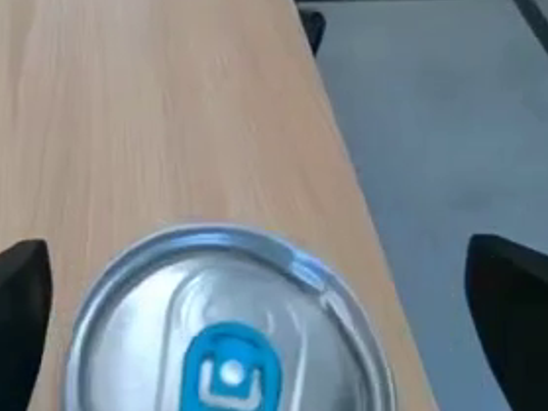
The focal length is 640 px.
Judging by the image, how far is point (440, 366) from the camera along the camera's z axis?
1297mm

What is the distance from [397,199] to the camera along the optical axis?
1473 millimetres

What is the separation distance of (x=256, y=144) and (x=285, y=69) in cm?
4.9

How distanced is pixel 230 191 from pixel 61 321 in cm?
8.6

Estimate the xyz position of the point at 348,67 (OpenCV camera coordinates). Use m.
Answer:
(0.187, -0.355, 1.655)

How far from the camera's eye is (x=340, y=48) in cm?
168.8

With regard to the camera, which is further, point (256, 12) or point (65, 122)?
point (256, 12)

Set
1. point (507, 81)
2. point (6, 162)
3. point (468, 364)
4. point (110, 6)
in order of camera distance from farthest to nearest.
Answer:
1. point (507, 81)
2. point (468, 364)
3. point (110, 6)
4. point (6, 162)

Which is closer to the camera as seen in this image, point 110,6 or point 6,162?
point 6,162

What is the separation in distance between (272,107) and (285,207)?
5.3cm

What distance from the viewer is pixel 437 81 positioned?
5.564 feet

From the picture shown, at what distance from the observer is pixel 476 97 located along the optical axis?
1.697 meters

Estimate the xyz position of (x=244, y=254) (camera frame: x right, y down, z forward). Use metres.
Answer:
(-0.012, 0.019, 0.252)

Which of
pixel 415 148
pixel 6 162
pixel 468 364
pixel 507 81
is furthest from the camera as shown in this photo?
pixel 507 81

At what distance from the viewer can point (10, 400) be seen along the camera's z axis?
85 millimetres

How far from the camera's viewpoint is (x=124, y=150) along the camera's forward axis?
26.6cm

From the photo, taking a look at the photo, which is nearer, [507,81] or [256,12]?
[256,12]

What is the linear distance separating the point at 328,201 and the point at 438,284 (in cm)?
117.1

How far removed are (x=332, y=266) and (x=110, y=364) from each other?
94 mm

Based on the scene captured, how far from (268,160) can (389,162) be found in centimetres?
127.8

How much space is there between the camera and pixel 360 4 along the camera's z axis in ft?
5.886

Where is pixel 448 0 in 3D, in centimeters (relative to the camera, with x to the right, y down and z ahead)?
(49.9, -59.2, 188.1)

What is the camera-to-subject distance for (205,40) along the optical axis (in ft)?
1.009
